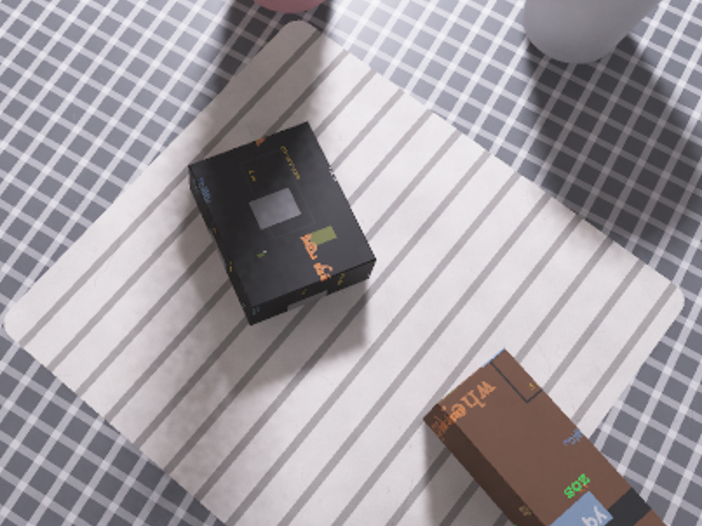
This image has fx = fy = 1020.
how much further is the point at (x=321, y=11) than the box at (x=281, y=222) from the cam 8 centimetres
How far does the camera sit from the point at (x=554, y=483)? 49 centimetres
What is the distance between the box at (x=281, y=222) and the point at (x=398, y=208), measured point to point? 8 centimetres
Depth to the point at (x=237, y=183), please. 53 centimetres
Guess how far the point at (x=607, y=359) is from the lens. 55 centimetres
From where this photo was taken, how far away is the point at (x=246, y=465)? 51 centimetres
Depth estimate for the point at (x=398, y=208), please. 57 centimetres
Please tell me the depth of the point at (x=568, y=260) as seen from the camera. 57 centimetres
